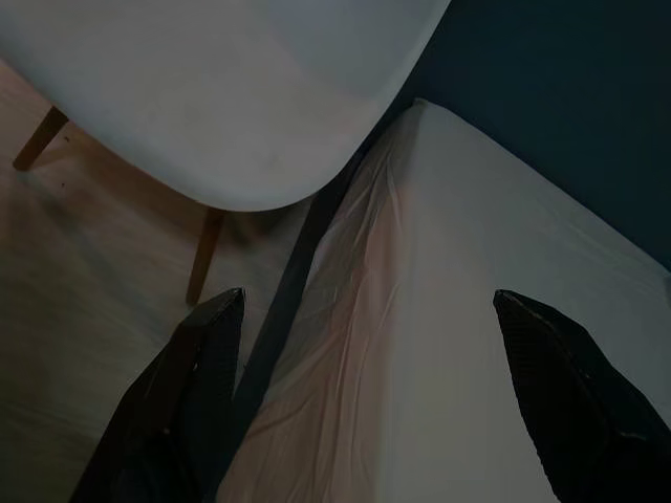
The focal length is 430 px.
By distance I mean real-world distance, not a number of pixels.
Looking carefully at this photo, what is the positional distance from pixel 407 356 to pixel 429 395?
40 mm

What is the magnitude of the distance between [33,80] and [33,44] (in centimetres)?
3.2

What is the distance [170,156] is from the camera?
0.416 m

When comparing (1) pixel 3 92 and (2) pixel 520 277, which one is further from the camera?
(1) pixel 3 92

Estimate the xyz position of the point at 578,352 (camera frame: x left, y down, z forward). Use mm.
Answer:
(-47, 21, 80)

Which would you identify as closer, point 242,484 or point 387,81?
point 242,484

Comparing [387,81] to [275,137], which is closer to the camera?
[275,137]

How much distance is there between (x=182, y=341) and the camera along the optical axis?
0.271 feet

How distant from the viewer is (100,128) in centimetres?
40.5

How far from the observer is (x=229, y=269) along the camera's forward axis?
839 mm

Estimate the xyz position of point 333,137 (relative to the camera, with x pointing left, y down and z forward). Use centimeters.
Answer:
(0.1, -12.7, 50.5)

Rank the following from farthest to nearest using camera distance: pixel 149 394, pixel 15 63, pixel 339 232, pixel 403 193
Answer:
pixel 339 232 → pixel 403 193 → pixel 15 63 → pixel 149 394

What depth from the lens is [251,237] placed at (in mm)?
890

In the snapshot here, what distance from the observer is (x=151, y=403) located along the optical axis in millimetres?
69

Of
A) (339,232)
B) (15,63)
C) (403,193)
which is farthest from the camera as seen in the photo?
(339,232)

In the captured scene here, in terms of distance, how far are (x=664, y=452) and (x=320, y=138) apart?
46.8 cm

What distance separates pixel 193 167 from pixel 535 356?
393 millimetres

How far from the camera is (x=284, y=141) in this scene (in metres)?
0.481

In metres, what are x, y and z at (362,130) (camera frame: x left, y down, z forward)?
(-0.034, -0.141, 0.524)

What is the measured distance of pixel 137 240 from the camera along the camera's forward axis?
0.792 m

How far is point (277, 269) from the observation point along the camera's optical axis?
88.5 centimetres

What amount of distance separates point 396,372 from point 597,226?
0.653 metres

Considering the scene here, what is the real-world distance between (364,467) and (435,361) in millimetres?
130
